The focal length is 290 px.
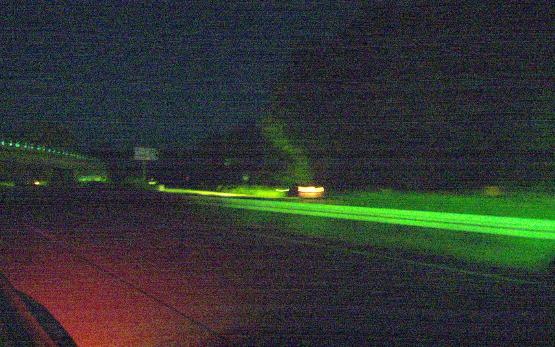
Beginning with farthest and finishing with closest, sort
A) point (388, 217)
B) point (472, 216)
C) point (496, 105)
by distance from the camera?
point (496, 105) > point (388, 217) > point (472, 216)

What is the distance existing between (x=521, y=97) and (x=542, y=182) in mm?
8050

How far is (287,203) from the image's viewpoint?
26.3 feet

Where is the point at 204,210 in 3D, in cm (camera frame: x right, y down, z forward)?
(-256, 140, 1078)

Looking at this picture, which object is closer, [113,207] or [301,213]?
[301,213]

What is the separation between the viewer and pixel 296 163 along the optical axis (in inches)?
1527

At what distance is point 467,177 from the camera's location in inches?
938

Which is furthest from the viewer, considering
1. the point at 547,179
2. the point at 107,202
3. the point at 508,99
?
the point at 508,99

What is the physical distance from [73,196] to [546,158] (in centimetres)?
3540

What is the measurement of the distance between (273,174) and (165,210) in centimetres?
3084

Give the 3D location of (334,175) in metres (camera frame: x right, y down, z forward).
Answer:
(6.81, 0.33, 31.89)

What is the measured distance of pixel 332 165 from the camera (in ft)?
104

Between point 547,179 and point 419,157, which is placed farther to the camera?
point 419,157

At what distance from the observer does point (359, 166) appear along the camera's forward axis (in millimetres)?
27666

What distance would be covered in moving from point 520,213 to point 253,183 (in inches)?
1555

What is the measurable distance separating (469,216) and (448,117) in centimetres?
2194

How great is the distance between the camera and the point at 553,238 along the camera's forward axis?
15.0ft

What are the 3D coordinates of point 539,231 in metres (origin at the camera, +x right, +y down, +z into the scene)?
(4.30, 0.92, 4.66)

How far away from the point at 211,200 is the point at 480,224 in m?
7.81

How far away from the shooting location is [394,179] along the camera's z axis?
83.9ft

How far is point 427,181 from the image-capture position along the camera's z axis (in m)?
26.3

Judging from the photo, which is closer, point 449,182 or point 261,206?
point 261,206

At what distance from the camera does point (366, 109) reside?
22163 millimetres
